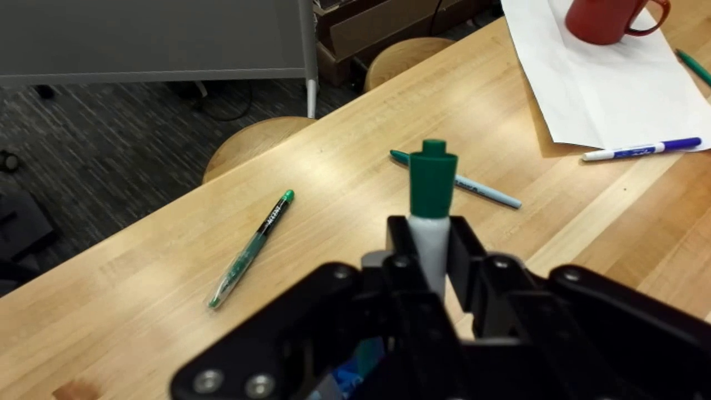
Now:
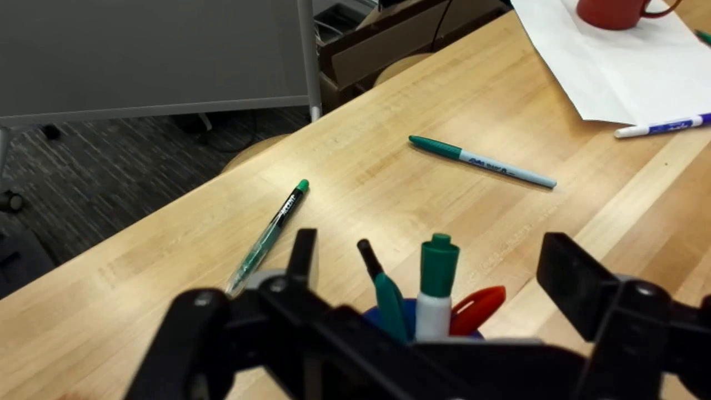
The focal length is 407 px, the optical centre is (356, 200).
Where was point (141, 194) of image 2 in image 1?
[136, 159]
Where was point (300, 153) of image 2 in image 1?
[287, 160]
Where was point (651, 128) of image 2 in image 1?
[616, 152]
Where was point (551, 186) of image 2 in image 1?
[516, 207]
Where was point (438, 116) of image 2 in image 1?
[420, 129]
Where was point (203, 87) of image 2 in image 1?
[198, 56]
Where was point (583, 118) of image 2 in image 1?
[554, 140]
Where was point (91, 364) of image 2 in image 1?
[95, 355]
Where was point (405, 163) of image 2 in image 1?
[385, 177]
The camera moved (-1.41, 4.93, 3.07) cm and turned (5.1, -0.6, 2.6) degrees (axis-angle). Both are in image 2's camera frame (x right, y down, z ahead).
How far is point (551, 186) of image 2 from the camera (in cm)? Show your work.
Same point in image 1: (516, 207)
Lens distortion: small
Without the rotation = (516, 207) rotated by (-5.1, 0.6, -2.6) degrees = (523, 236)
Shift in y = 236 - 186 = 50 px
Pixels from centre = 236 - 200 = 36 px
Depth = (focal length * move down - pixels from centre * move ahead) / shift = (407 * 4.93 - 36 * 3.07) / 50 = (2006.51 - 110.52) / 50 = 1895.99 / 50 = 37.9 cm
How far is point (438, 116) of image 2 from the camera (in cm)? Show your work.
Same point in image 1: (420, 129)
Lens distortion: small
Without the rotation = (420, 129) rotated by (-5.1, 0.6, -2.6) degrees = (421, 163)
Shift in y = 163 - 116 = 47 px
Pixels from centre = 163 - 200 = -37 px
Depth = (focal length * move down - pixels from centre * move ahead) / shift = (407 * 4.93 - (-37) * 3.07) / 47 = (2006.51 - (-113.59)) / 47 = 2120.1 / 47 = 45.1 cm
